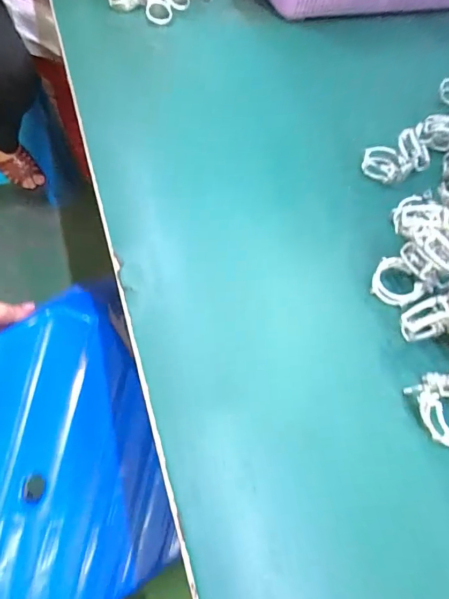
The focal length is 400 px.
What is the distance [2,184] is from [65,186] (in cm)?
16.7

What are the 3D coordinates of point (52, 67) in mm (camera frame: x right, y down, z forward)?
(-348, -471, 801)

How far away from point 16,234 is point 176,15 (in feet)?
3.186

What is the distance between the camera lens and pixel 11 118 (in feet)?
3.035

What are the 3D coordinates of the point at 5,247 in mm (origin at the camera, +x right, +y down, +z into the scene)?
(-646, -153, 1167)

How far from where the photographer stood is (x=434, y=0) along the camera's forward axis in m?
0.406

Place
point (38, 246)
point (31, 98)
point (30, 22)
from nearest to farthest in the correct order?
point (30, 22) < point (31, 98) < point (38, 246)

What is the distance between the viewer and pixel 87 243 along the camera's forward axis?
3.806 feet

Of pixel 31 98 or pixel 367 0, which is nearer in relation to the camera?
pixel 367 0

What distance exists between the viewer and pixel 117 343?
1.297 ft

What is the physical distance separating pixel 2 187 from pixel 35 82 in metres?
0.341

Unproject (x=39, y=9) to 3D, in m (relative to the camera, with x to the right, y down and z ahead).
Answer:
(-0.351, -0.551, 0.752)

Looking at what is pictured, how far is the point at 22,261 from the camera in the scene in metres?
1.187

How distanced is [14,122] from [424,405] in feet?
3.488

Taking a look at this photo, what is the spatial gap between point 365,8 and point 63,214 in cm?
93.6

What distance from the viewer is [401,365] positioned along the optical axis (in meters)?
0.192

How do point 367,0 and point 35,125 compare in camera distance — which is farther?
point 35,125

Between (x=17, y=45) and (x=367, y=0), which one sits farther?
(x=17, y=45)

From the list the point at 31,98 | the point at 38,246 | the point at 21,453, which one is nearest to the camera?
the point at 21,453

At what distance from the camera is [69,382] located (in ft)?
1.291

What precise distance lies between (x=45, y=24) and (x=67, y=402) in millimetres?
741

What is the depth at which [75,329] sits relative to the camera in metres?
0.384

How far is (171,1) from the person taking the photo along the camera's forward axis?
36.5 centimetres
